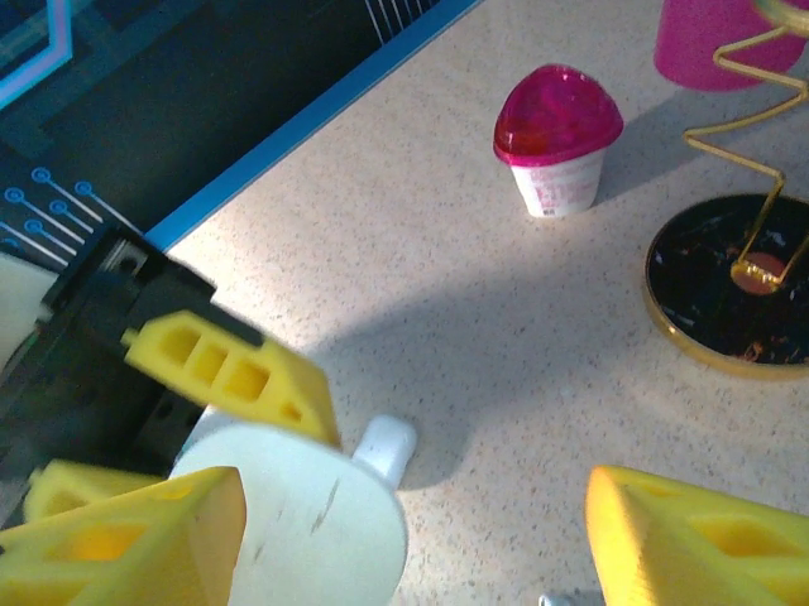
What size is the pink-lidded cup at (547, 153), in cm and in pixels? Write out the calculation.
Actual size ≈ 11.7 cm
Edge pixels: (527, 205), (581, 72)
Size in the image = sqrt((581 - 527)^2 + (205 - 72)^2) = 144 px
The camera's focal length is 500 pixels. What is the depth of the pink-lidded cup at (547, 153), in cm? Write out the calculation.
Depth = focal length * actual size / size in the image = 500 * 11.7 / 144 = 40.6 cm
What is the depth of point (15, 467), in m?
0.135
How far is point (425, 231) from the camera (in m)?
0.510
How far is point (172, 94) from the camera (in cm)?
58.8
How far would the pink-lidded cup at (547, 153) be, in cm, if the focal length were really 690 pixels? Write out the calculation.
Depth = focal length * actual size / size in the image = 690 * 11.7 / 144 = 56.1 cm
